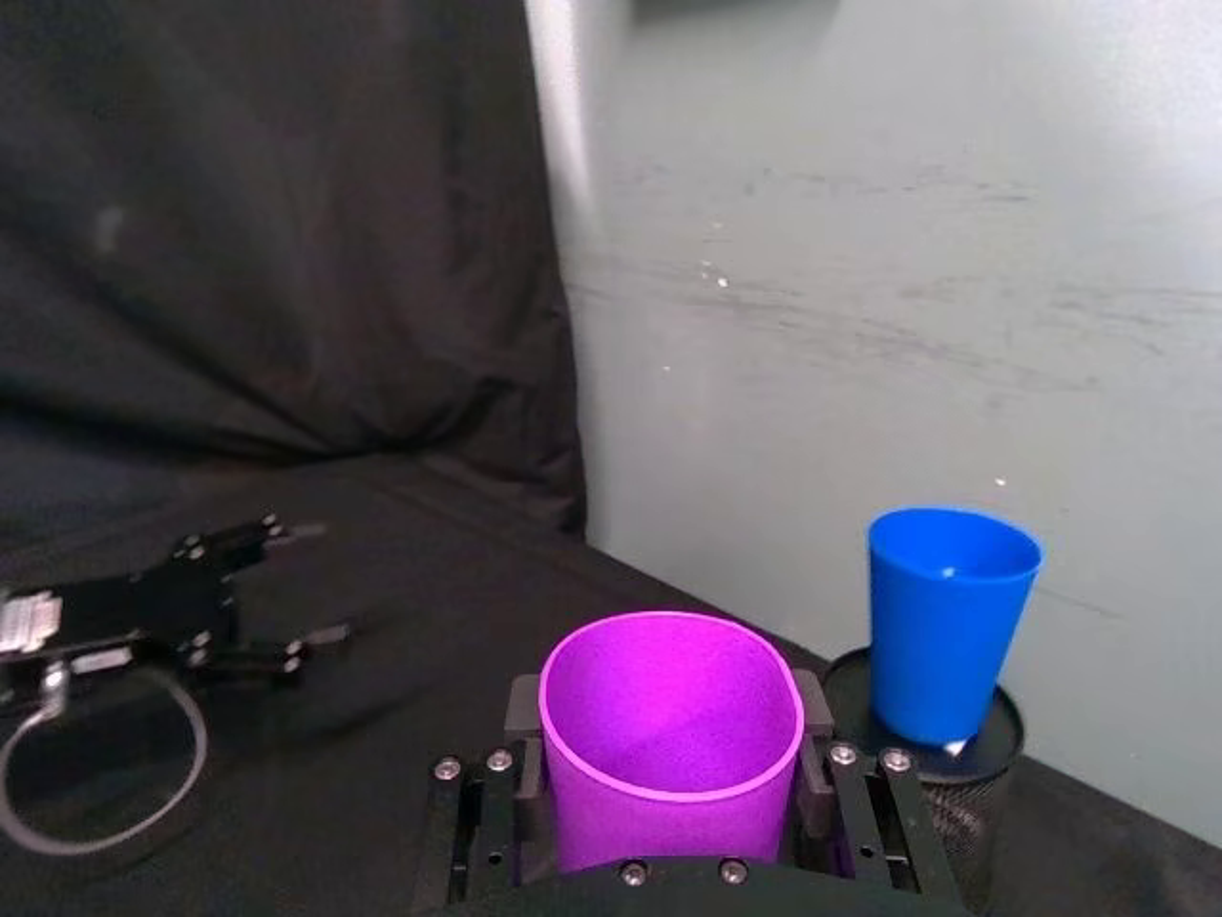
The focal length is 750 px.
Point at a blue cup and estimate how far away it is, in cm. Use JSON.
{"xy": [965, 593], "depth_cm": 26.5}
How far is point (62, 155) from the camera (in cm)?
60.5
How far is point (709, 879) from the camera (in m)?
0.103
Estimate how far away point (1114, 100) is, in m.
0.514
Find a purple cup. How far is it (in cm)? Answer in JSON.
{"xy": [669, 707], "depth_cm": 17.0}
